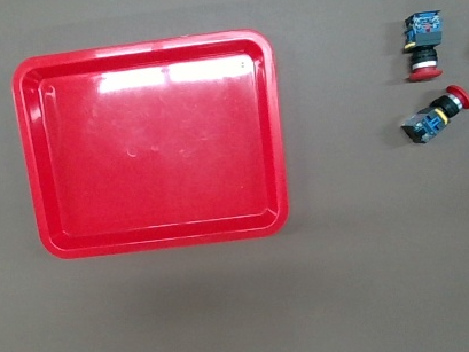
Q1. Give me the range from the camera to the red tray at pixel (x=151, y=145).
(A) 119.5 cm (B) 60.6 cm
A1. (B)

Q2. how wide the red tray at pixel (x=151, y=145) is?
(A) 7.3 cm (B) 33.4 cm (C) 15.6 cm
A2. (B)

